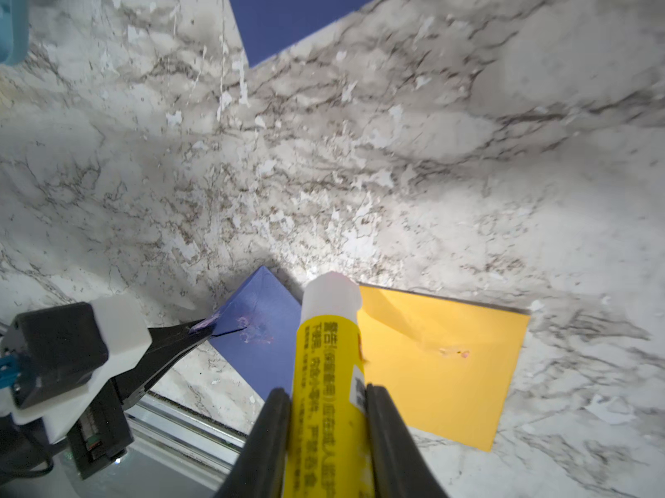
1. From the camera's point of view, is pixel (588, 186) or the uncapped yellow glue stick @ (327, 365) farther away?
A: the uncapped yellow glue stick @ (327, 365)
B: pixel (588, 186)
B
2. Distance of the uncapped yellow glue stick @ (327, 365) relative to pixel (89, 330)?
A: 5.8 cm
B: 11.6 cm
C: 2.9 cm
B
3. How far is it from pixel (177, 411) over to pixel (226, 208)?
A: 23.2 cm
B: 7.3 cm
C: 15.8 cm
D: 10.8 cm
A
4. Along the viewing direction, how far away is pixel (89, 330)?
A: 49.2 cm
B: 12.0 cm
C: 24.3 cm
B
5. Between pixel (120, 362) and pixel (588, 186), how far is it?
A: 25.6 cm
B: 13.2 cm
A
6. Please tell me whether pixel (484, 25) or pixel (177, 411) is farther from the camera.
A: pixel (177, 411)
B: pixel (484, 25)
A
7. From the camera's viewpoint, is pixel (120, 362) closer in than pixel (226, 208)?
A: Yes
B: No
A
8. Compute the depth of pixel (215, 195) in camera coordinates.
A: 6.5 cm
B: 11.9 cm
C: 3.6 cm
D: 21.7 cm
D
